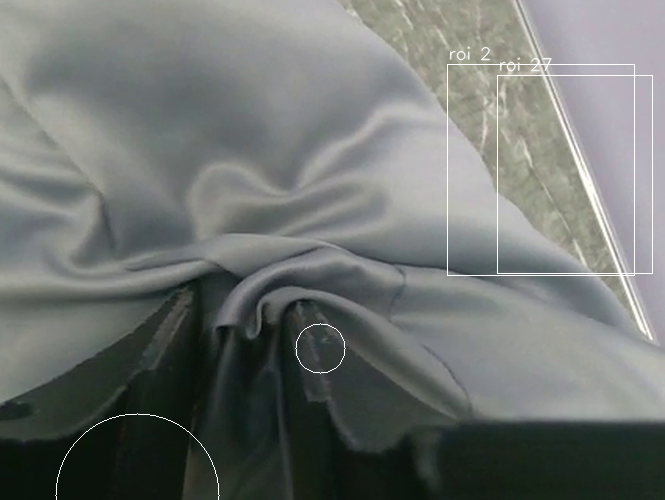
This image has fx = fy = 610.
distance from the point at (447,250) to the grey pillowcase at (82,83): 11.1 centimetres.
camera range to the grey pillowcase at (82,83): 16.2 centimetres.
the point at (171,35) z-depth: 16.9 centimetres.
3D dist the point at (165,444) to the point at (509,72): 59.8 centimetres.
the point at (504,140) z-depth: 59.8 centimetres.
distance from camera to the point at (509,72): 62.3 centimetres.
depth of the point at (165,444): 10.0 centimetres.
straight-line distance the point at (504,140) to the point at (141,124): 48.9 centimetres.
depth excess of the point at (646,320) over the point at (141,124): 48.7 centimetres.
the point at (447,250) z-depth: 17.0 centimetres.
